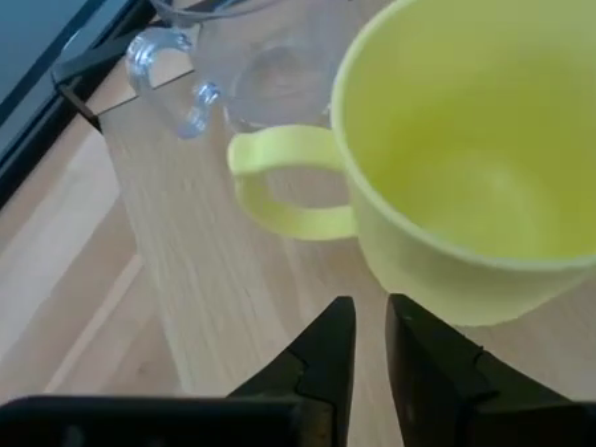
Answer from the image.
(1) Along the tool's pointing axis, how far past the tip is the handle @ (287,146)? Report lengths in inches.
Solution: 1.0
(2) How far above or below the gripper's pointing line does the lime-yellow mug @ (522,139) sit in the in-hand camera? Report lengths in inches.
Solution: up 1.5
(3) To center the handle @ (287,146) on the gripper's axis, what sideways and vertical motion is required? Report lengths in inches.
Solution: left 0.9, then up 1.6
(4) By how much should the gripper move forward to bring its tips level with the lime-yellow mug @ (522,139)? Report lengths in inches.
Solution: 2.2
